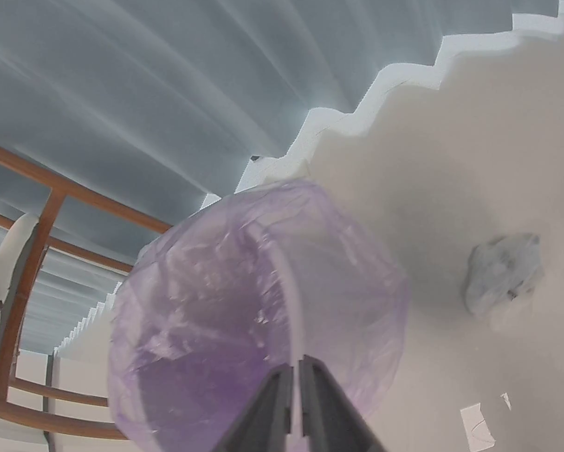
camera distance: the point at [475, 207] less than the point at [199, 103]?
yes
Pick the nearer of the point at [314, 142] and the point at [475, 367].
the point at [475, 367]
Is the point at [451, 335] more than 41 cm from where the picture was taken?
no
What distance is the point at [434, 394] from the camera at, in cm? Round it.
roughly 22 cm
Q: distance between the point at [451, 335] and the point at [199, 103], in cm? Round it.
roughly 61 cm
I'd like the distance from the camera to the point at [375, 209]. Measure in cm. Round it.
roughly 39 cm
